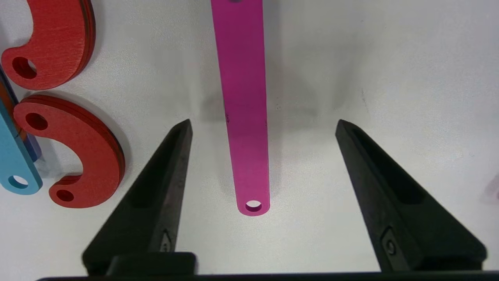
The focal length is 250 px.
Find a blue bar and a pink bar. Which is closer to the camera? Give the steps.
Blue bar: pixel (13, 164), depth ≈ 13.3 cm
Pink bar: pixel (244, 105), depth ≈ 11.2 cm
Depths: 11.2 < 13.3
Closer: pink bar
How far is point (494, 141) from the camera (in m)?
0.142
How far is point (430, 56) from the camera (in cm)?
11.7
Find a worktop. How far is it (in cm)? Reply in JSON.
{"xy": [390, 59], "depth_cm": 11.8}
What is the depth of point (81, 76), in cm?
12.1
